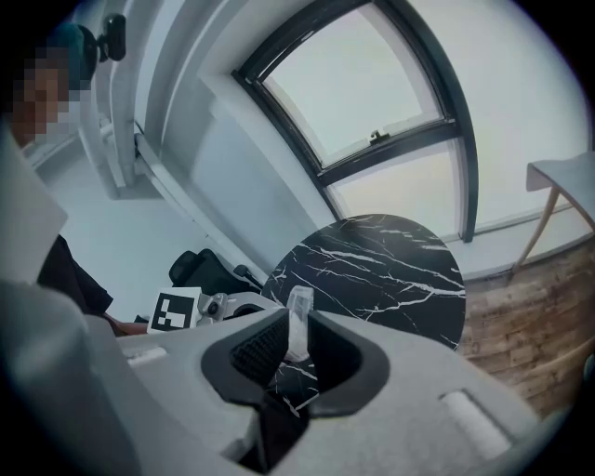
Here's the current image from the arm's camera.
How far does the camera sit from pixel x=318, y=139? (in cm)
~76.3 centimeters

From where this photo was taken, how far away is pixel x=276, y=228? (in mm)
~936 millimeters

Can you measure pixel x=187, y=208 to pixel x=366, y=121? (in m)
~1.234 meters

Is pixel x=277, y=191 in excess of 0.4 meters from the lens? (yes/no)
yes

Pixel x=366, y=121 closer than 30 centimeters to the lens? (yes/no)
no

